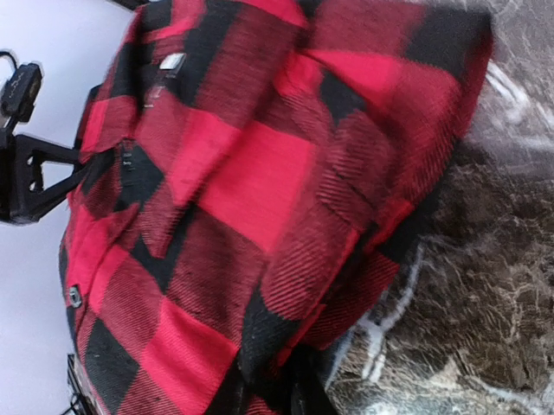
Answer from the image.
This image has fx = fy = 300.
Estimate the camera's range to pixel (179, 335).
10.2 cm

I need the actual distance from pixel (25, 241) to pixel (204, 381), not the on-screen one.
50.3 cm

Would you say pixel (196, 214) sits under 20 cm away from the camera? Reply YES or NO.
YES

